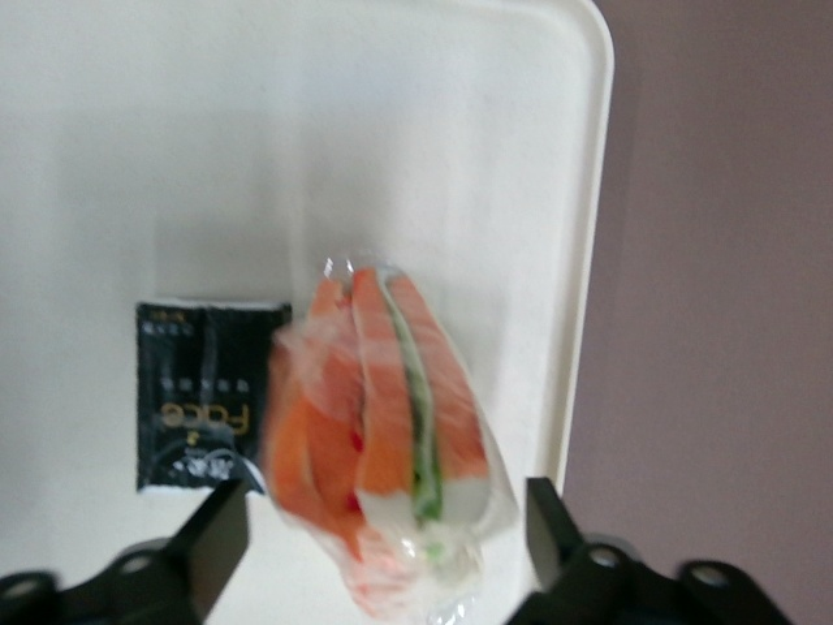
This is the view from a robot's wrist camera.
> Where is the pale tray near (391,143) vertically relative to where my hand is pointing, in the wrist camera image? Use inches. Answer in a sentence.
Viewed through the wrist-mounted camera, the pale tray is displaced vertically from the gripper's boresight by 4.5 inches up.
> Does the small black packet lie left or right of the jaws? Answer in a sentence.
Compared with the jaws, the small black packet is off to the left.
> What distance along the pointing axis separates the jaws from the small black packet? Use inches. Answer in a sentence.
For the fingertips to be even with the small black packet, the arm must advance 1.3 inches.
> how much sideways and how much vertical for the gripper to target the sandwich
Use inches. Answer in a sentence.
The end effector points straight at the sandwich after shifting 0.0 inches left and 0.7 inches up.
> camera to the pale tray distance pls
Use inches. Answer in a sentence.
The distance from the camera to the pale tray is 8.0 inches.
